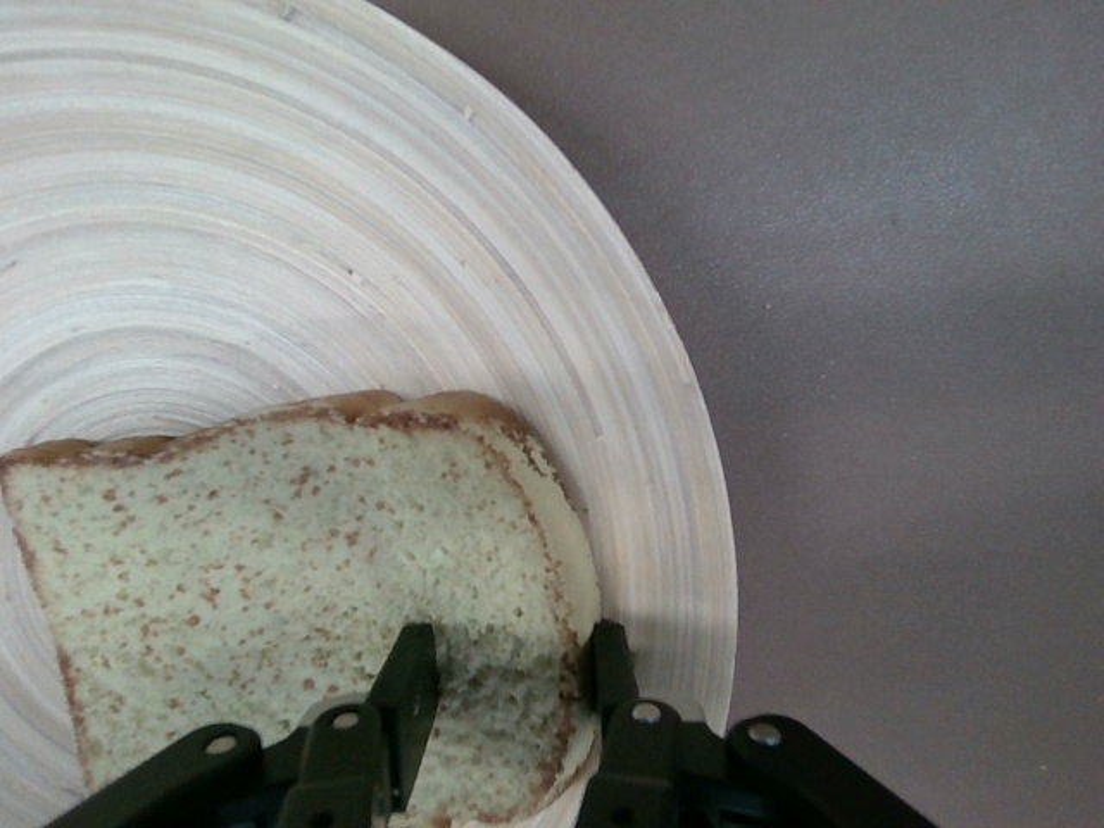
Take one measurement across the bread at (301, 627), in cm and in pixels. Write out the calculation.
Real size ~ 13.1 cm
Edge pixels: (60, 667), (595, 579)
Apparent size = sqrt((595 - 60)**2 + (667 - 579)**2) = 542 px
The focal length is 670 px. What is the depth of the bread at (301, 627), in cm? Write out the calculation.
Depth = focal length * real size / apparent size = 670 * 13.1 / 542 = 16.2 cm
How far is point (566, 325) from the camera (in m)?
0.146
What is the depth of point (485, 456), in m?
0.147
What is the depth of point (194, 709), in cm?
16.2
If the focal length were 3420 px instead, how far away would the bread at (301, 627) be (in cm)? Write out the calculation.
Depth = focal length * real size / apparent size = 3420 * 13.1 / 542 = 82.7 cm
